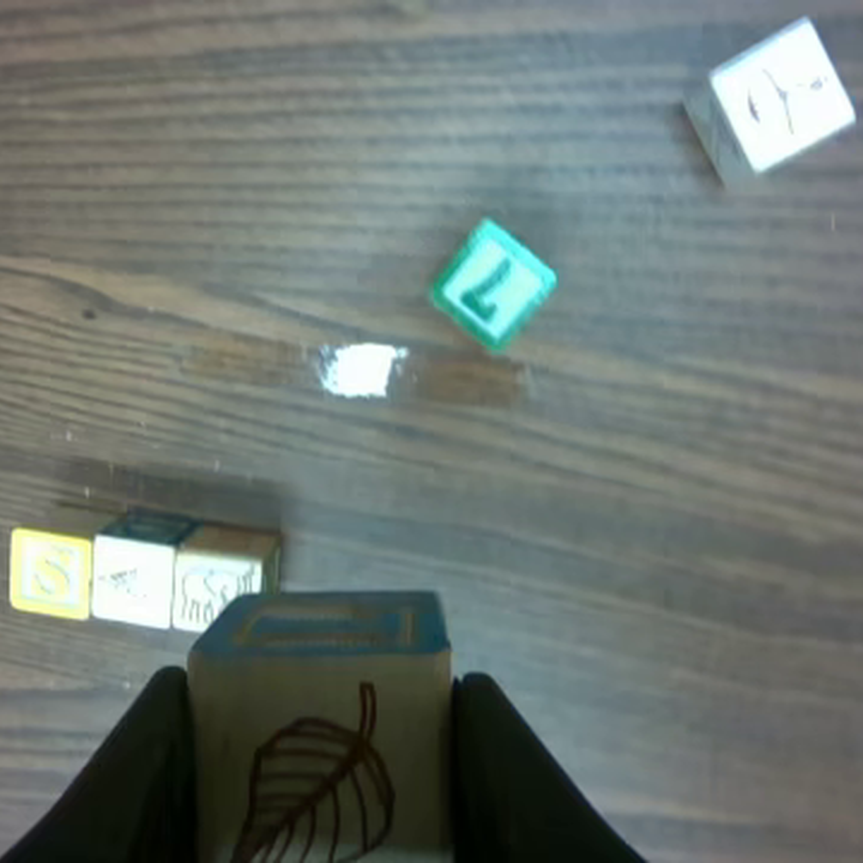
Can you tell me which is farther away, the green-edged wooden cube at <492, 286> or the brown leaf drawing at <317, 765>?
the green-edged wooden cube
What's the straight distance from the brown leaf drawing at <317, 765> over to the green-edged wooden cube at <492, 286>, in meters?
about 0.178 m
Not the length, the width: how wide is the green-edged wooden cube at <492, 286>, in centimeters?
about 2.8 cm
